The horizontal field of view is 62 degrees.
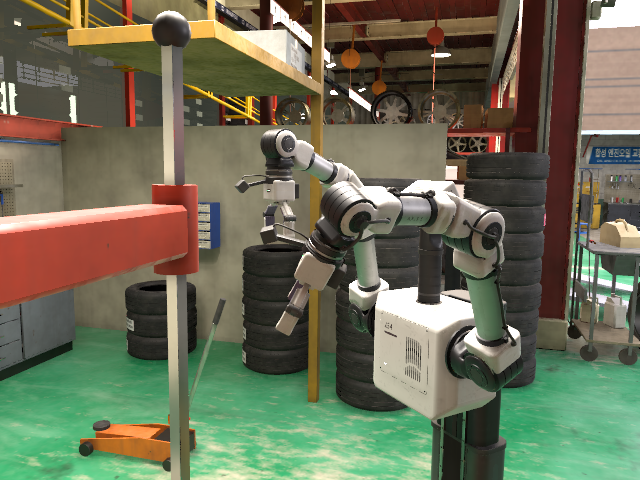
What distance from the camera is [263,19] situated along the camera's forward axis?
19.658 feet

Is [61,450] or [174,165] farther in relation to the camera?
[61,450]

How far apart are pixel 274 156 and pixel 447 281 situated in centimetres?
457.2

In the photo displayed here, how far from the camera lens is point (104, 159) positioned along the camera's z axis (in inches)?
214.14

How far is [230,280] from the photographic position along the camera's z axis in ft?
17.117

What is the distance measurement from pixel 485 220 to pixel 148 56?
205.7cm

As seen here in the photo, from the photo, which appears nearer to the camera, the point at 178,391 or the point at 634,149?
the point at 178,391

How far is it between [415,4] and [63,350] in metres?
8.005

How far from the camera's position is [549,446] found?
131.35 inches

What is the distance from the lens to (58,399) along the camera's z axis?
392.1cm

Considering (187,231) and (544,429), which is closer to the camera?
(187,231)

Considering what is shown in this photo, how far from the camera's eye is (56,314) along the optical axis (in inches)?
185.76

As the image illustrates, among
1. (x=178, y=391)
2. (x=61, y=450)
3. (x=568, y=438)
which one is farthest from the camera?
(x=568, y=438)

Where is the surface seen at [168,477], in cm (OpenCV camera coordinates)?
(-83.2, 130.5, 294.3)

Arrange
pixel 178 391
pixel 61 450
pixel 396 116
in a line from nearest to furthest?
pixel 178 391
pixel 61 450
pixel 396 116

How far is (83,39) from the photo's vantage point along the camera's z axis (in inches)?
90.29

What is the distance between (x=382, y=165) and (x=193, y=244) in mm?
3967

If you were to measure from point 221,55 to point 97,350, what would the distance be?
3551 mm

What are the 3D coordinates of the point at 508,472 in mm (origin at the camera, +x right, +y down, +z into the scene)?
(1069, 1319, 3038)

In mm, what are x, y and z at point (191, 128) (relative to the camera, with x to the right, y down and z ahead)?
(-1233, -1070, 5140)

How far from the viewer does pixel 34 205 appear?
5.255 metres

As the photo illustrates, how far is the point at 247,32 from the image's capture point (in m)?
3.131

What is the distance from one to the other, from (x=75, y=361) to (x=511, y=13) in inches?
261.72
